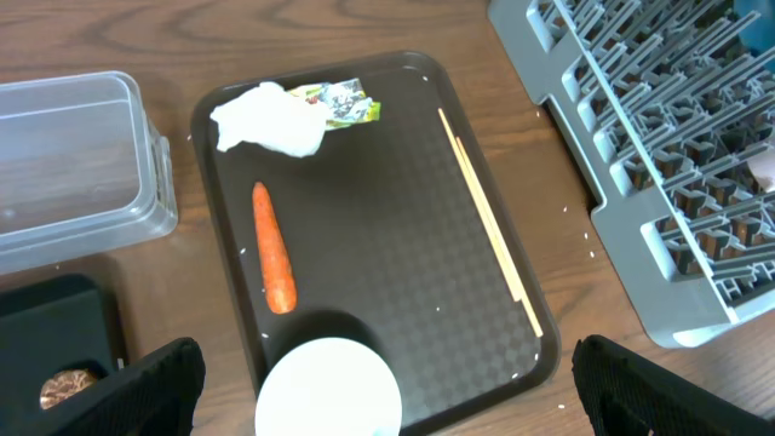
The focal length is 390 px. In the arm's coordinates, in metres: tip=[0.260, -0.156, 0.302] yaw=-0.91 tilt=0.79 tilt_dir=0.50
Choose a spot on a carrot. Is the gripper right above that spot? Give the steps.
Carrot: at (275, 262)
Going straight down, the gripper lands at: (337, 349)
Error right in the picture ~ -0.063 m
Error up in the picture ~ 0.078 m
Picture right, in the arm's axes = (cos(yaw), sin(yaw)) = (cos(-0.91), sin(-0.91)) = (0.614, -0.790)
Picture up, in the arm's axes = (-sin(yaw), cos(yaw)) = (0.790, 0.614)
Move = error right * picture right + error up * picture up = -0.063 * (0.614, -0.790) + 0.078 * (0.790, 0.614) = (0.023, 0.098) m
Goal = tip + move = (0.260, -0.156) + (0.023, 0.098) = (0.283, -0.058) m
Distance to move = sqrt(0.023**2 + 0.098**2) = 0.101 m
Lined up (within 0.02 m)? 0.101 >= 0.02, so no
